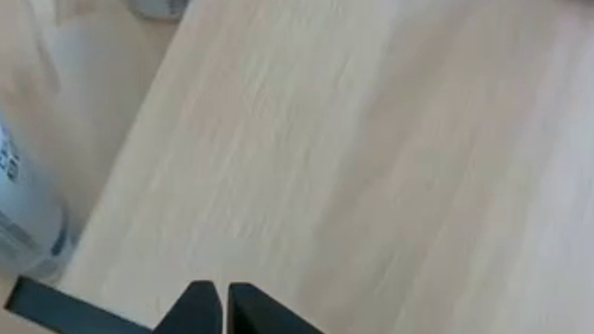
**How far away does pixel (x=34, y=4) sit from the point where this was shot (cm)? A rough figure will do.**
Pixel (x=34, y=4) sits about 39 cm away.

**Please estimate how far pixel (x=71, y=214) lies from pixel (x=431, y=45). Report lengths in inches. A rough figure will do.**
About 9 in apart.

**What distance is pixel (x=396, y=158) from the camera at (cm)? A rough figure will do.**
I'd estimate 23 cm.

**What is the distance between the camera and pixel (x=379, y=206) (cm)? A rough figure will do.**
22 cm or so.

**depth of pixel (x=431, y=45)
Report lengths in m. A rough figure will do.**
The depth is 0.24 m.

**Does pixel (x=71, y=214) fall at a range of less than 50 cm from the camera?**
yep

